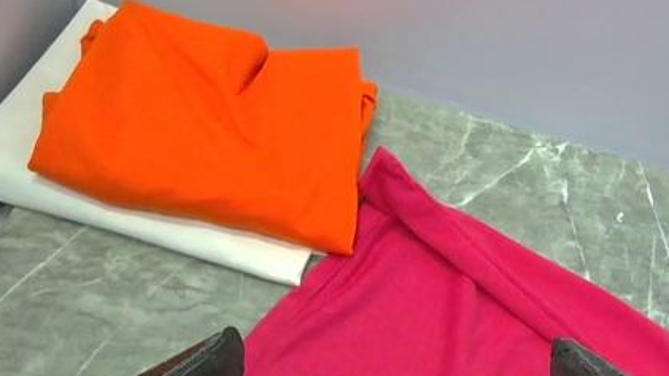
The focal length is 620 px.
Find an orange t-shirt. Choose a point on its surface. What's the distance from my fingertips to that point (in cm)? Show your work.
Where the fingertips would meet: at (394, 350), depth ≈ 14.9 cm
Orange t-shirt: at (178, 118), depth ≈ 47.2 cm
Ahead = object depth - fingertip depth = 47.2 - 14.9 = 32.3 cm
Right of the fingertips ≈ -17.7 cm
Down from the fingertips ≈ -13.9 cm
Distance = √(ahead² + right² + down²) = √(32.3² + (-17.7)² + (-13.9)²) = 39.4 cm
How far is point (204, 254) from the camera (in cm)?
46.3
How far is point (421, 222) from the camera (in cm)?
51.6
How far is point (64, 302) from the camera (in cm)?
42.6
